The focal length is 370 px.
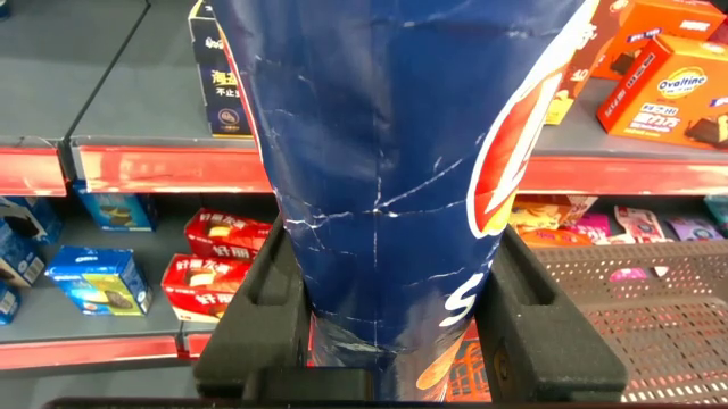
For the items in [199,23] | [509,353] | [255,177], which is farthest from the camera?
[255,177]

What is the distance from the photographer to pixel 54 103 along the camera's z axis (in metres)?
0.297

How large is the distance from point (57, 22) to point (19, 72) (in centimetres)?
9.1

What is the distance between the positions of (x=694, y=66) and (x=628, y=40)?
0.127m

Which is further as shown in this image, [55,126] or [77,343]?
[77,343]

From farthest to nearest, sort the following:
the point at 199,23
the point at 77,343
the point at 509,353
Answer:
the point at 77,343 → the point at 199,23 → the point at 509,353

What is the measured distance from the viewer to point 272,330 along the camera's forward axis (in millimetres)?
74

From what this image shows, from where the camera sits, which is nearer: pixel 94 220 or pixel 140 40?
pixel 140 40

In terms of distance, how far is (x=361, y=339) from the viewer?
90 millimetres

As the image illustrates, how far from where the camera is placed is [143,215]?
68.5 cm

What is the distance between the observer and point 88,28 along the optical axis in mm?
368

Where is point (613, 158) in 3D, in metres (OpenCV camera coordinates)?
(0.268, -0.051, 0.396)

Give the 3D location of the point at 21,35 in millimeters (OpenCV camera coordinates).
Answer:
(-323, -161, 351)

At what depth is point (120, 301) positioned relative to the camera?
585 millimetres

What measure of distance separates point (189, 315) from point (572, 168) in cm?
58.2

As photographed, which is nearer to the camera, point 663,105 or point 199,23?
point 199,23

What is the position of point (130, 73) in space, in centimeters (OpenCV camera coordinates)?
(-20.8, -11.9, 33.2)

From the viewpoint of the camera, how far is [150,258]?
2.201 feet

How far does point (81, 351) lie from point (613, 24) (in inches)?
32.69

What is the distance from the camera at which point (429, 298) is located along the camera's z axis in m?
0.079

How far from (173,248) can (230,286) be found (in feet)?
0.645

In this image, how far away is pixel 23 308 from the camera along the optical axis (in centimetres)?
60.3

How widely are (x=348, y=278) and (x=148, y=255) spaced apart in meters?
0.717
